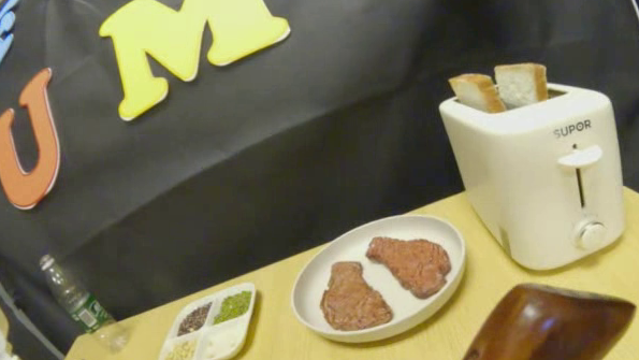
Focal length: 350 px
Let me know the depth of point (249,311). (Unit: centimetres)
approx. 40.1cm
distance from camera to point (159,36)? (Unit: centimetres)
approx. 56.6cm
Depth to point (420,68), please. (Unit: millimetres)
approx. 553mm
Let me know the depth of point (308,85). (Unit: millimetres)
approx. 571mm
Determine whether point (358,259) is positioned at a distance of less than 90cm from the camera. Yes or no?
yes
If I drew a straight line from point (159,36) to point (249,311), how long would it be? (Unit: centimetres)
approx. 57.9cm
